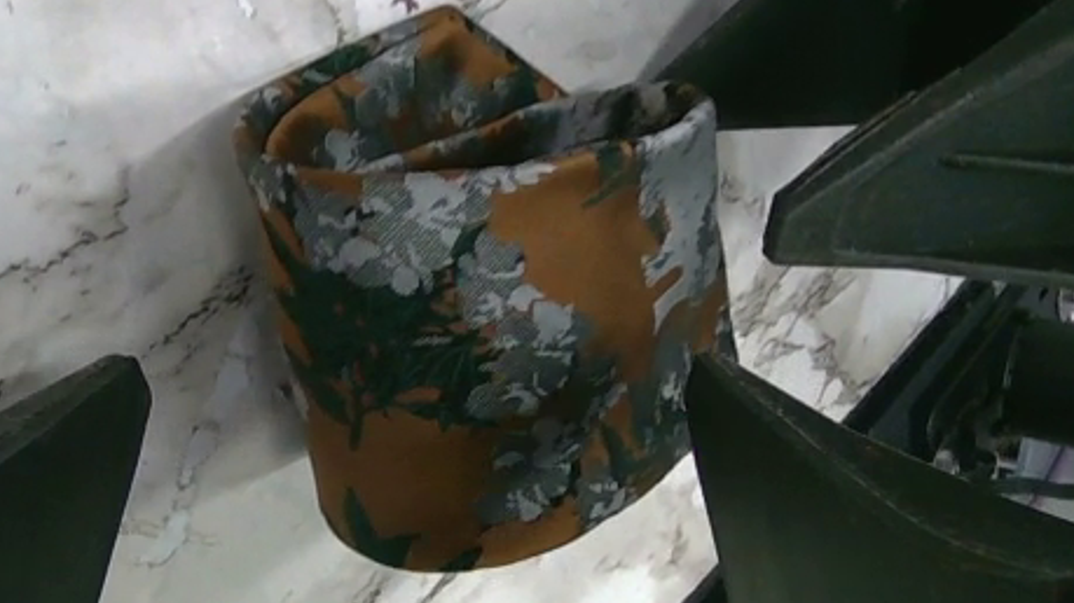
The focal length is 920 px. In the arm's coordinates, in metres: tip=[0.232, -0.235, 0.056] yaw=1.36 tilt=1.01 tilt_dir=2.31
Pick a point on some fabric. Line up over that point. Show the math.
Fabric: at (499, 260)
Where the gripper would land: (415, 377)
Error right in the image ≈ 0.004 m
Error up in the image ≈ 0.020 m
Image right, in the arm's axes = (cos(yaw), sin(yaw)) = (cos(1.36), sin(1.36)) = (0.209, 0.978)
Image up, in the arm's axes = (-sin(yaw), cos(yaw)) = (-0.978, 0.209)
Move = error right × image right + error up × image up = 0.004 × (0.209, 0.978) + 0.020 × (-0.978, 0.209) = (-0.019, 0.008) m
New position = tip + move = (0.232, -0.235) + (-0.019, 0.008) = (0.213, -0.227) m
Distance to move = √((-0.019)² + 0.008²) = 0.021 m
Already lined up (within 0.02 m)? 0.021 ≥ 0.02, so no
